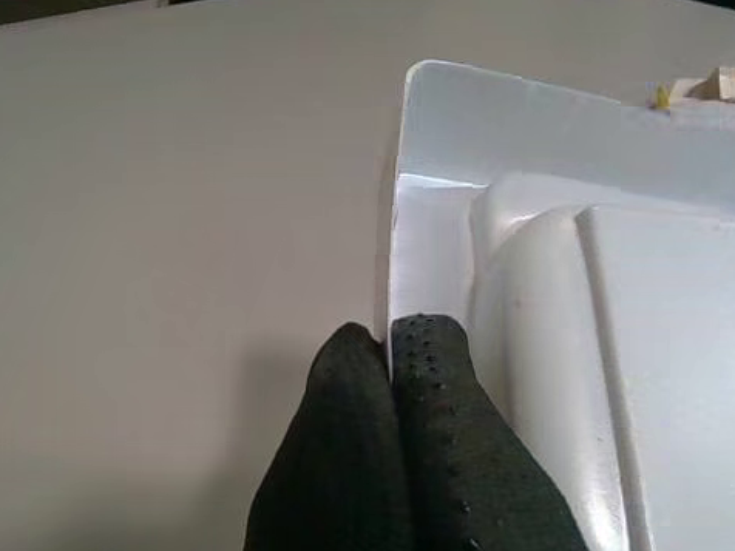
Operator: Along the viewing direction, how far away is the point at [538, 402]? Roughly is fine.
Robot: 9 cm, roughly.
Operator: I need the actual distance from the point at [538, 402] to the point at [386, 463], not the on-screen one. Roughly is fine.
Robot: It's about 4 cm.
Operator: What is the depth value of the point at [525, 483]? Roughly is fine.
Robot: It's 6 cm away.
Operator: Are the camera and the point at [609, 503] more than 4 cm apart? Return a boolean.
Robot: True
